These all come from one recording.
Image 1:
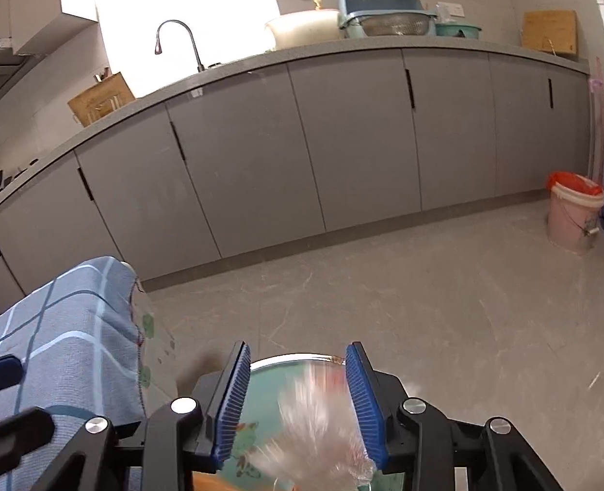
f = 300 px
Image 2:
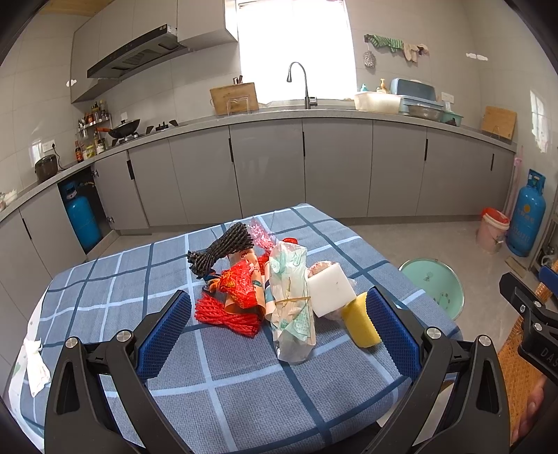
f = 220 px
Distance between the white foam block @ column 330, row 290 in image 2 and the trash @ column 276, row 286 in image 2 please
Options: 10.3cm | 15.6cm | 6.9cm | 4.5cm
6.9cm
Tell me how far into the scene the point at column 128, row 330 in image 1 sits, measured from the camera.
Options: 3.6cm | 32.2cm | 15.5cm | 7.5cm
32.2cm
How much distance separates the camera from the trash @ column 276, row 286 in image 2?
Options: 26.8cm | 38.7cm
26.8cm
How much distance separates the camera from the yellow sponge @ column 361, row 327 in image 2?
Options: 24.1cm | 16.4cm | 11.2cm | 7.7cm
24.1cm
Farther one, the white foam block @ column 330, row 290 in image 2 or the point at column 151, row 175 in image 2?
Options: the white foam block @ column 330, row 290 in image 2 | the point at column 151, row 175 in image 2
the point at column 151, row 175 in image 2
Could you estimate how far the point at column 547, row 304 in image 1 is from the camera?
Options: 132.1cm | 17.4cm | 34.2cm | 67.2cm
67.2cm
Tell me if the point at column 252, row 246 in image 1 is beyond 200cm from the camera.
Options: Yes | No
No
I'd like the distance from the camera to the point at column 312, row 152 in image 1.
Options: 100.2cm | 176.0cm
100.2cm
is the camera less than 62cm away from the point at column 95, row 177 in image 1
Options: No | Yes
No
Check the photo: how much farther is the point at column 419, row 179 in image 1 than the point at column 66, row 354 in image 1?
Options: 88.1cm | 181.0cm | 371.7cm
88.1cm
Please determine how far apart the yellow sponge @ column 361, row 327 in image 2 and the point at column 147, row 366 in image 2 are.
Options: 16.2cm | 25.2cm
25.2cm
